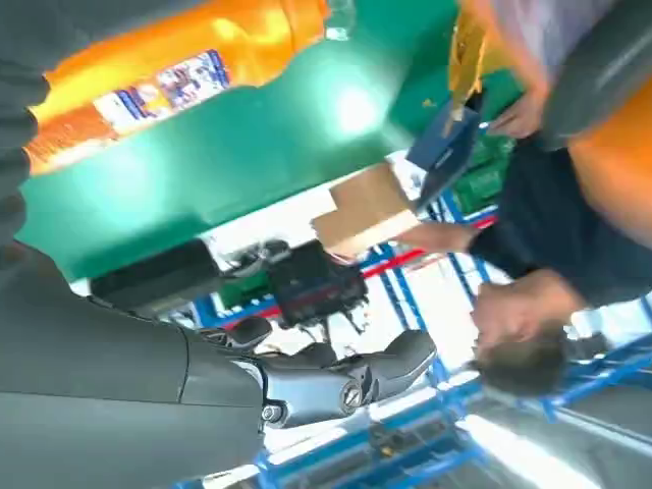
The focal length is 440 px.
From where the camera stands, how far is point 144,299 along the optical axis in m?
0.878

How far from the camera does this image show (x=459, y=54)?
0.568 m

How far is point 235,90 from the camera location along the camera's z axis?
0.467 meters

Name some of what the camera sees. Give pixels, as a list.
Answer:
- cardboard box (366, 209)
- black case (157, 275)
- seated person (564, 246)

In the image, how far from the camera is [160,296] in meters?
0.882

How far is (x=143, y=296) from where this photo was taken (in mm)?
879
